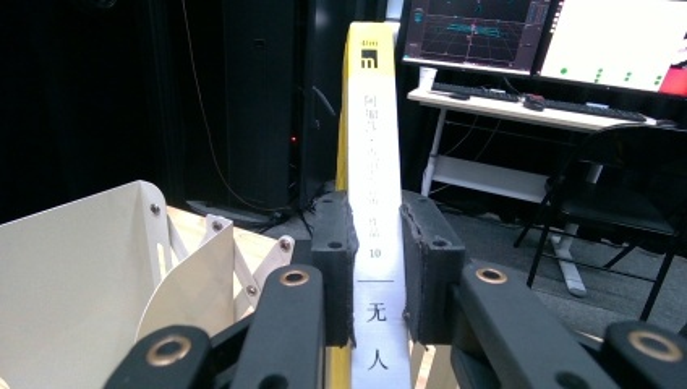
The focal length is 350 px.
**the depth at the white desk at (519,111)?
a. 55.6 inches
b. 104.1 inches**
a

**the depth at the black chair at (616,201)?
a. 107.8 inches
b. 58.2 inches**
b

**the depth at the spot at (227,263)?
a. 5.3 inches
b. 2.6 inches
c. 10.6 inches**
c

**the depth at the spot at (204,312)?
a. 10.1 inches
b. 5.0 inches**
a

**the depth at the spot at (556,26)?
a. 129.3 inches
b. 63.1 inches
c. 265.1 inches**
b

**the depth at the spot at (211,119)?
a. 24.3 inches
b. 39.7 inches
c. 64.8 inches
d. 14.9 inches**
c

